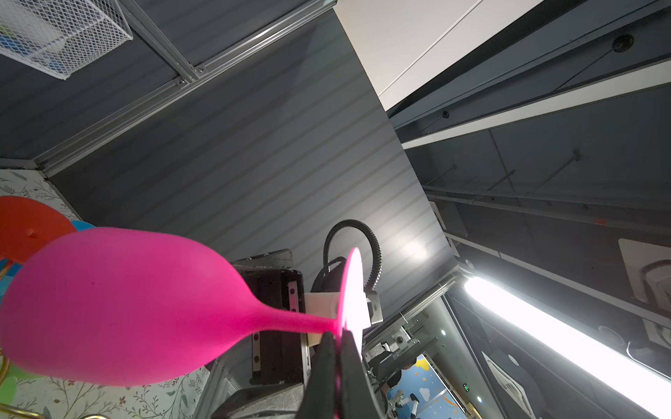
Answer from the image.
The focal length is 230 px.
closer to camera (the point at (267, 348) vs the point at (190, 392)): The point at (267, 348)
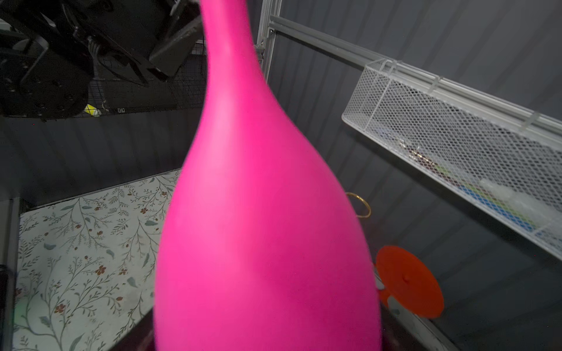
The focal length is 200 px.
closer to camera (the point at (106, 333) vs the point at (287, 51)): The point at (106, 333)
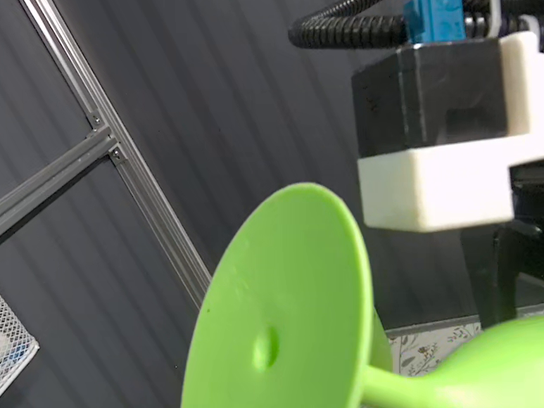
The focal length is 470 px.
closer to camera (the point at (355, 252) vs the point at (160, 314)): The point at (355, 252)
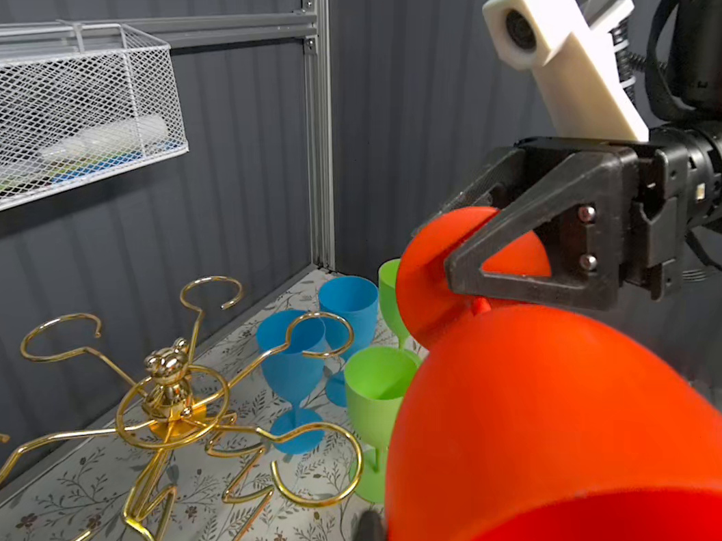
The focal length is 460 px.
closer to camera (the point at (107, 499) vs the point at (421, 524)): The point at (421, 524)
